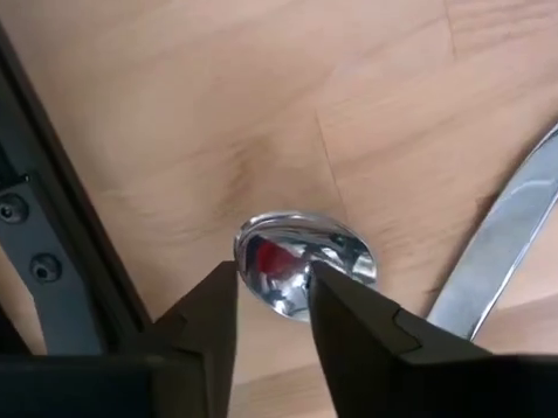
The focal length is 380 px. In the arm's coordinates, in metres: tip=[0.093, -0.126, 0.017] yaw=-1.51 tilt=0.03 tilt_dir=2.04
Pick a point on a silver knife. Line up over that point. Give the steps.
Silver knife: at (500, 244)
Spot straight below the gripper: (265, 255)
Offset right in the image ≈ 0.083 m
Offset up in the image ≈ -0.002 m
Image right, in the arm's axes = (cos(yaw), sin(yaw)) = (cos(-1.51), sin(-1.51)) = (0.061, -0.998)
Image up, in the arm's axes = (-sin(yaw), cos(yaw)) = (0.998, 0.061)
Move = offset right · image right + offset up · image up = 0.083 · (0.061, -0.998) + (-0.002) · (0.998, 0.061) = (0.003, -0.083) m
Target = tip + move = (0.093, -0.126) + (0.003, -0.083) = (0.096, -0.209) m
Distance to move = √(0.003² + (-0.083)²) = 0.083 m
Already lined up (within 0.02 m)? 0.083 ≥ 0.02, so no
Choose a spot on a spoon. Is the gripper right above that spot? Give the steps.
Spoon: at (286, 239)
Spot straight below the gripper: (265, 255)
Offset right in the image ≈ 0.006 m
Offset up in the image ≈ 0.005 m
Image right, in the arm's axes = (cos(yaw), sin(yaw)) = (cos(-1.51), sin(-1.51)) = (0.061, -0.998)
Image up, in the arm's axes = (-sin(yaw), cos(yaw)) = (0.998, 0.061)
Move = offset right · image right + offset up · image up = 0.006 · (0.061, -0.998) + 0.005 · (0.998, 0.061) = (0.005, -0.006) m
Target = tip + move = (0.093, -0.126) + (0.005, -0.006) = (0.098, -0.132) m
Distance to move = √(0.005² + (-0.006)²) = 0.008 m
Lined up (within 0.02 m)? 0.008 < 0.02, so yes
